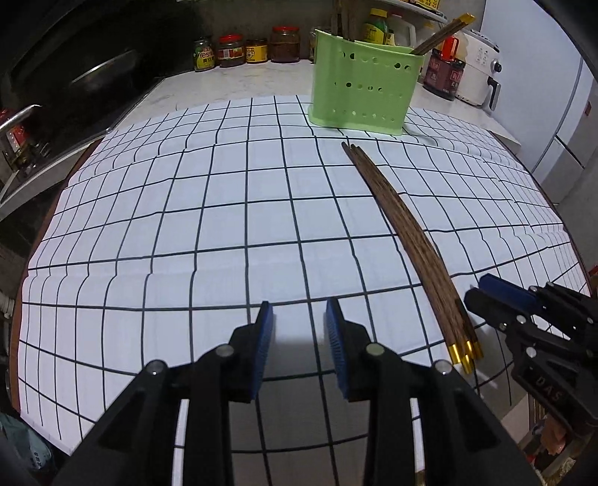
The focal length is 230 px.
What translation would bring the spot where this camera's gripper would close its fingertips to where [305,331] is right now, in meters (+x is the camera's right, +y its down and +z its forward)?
(0.005, 0.015, 0.009)

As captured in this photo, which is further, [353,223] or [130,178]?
[130,178]

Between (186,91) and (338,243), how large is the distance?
52.4 centimetres

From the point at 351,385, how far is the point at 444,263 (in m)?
0.15

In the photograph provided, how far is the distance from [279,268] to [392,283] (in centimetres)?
8.5

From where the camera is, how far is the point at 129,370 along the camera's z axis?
11.2 centimetres

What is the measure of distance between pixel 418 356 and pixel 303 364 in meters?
0.08

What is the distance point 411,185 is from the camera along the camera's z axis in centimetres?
22.1

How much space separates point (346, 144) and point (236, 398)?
0.27 m

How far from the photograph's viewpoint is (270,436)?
10.3 centimetres

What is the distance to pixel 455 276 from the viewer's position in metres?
0.16

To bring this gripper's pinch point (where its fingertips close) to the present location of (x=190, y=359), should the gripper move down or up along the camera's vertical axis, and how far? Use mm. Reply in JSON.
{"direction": "down", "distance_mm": 33}

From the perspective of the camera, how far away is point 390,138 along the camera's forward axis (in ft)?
0.90

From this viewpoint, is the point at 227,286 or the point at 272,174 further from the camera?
the point at 272,174

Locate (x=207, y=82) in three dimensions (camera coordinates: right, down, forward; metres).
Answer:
(-0.229, -0.426, 0.429)

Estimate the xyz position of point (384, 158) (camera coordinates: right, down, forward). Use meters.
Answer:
(0.101, -0.111, 0.244)

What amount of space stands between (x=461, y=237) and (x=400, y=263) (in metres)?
0.09

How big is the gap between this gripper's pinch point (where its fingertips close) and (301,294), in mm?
23

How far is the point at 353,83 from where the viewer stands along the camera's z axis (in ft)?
0.73

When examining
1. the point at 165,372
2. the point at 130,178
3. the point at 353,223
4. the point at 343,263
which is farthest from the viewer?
the point at 130,178

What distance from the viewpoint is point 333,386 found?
0.12 meters

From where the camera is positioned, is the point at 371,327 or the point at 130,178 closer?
the point at 371,327

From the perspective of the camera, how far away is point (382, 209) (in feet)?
0.65

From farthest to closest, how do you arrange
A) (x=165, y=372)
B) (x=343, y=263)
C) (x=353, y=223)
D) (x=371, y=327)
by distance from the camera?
(x=353, y=223) → (x=343, y=263) → (x=371, y=327) → (x=165, y=372)

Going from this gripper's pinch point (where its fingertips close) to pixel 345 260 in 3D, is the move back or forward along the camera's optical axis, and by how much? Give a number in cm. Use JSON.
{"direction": "forward", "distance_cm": 3.8}

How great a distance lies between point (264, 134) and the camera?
0.834 ft

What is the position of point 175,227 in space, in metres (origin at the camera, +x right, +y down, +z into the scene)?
(-0.105, -0.021, 0.177)
